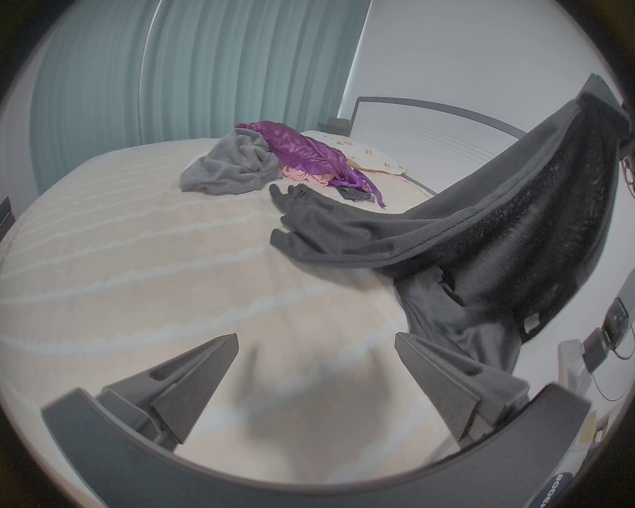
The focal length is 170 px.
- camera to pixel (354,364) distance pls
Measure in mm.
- about 130 mm
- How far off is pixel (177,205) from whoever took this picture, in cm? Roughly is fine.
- about 24 cm
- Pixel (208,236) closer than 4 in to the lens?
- no
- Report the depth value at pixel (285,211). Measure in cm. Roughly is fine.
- about 28 cm
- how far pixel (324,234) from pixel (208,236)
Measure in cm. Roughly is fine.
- about 16 cm
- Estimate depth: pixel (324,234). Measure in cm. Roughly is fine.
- about 22 cm
